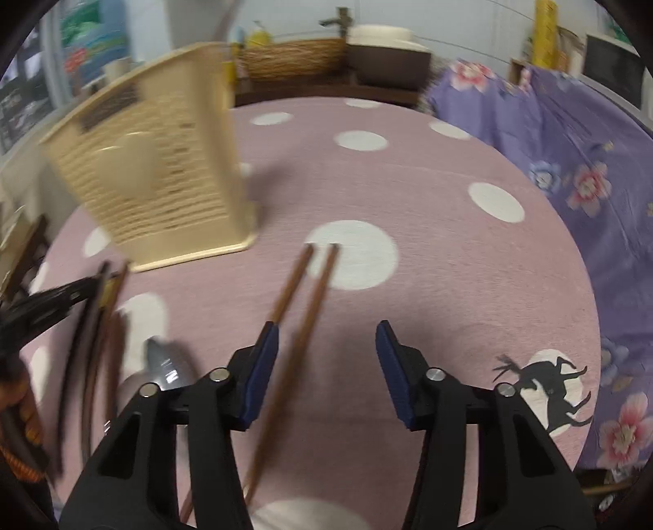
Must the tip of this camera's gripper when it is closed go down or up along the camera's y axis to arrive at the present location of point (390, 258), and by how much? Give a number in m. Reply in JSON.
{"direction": "up", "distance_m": 0.040}

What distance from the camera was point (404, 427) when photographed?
112 mm

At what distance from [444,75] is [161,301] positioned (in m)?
0.803

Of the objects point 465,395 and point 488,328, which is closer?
point 465,395

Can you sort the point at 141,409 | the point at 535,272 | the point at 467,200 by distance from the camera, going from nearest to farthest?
the point at 141,409 < the point at 535,272 < the point at 467,200

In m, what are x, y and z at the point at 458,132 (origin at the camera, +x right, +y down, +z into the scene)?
(0.225, -0.223, 0.343)

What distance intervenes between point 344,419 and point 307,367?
0.124 ft

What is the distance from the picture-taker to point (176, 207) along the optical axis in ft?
0.499

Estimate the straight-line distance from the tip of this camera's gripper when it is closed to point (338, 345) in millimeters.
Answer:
22

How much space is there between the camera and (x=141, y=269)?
0.612ft

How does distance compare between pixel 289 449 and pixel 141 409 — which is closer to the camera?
pixel 141 409

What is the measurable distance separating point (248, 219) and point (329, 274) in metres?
0.079

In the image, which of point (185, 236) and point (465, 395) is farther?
point (185, 236)

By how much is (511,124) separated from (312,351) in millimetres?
752

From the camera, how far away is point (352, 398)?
125 mm

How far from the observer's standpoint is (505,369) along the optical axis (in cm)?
12.3

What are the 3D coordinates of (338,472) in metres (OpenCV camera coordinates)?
(0.006, 0.111, 0.098)

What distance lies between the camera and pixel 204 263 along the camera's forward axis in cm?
19.1

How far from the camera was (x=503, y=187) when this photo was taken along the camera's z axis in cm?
24.3

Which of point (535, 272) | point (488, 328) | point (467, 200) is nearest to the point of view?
point (488, 328)

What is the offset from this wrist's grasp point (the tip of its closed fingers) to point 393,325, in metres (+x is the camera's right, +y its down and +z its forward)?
(0.041, 0.003, 0.023)

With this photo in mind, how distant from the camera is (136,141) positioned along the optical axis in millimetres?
103

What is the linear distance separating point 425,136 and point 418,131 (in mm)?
21

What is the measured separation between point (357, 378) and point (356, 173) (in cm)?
20.7

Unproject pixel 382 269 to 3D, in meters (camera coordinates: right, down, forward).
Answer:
(0.040, 0.004, 0.179)

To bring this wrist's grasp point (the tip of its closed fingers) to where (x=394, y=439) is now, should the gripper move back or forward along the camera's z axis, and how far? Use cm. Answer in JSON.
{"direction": "back", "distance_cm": 2.1}

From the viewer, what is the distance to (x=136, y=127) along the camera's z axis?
0.096 metres
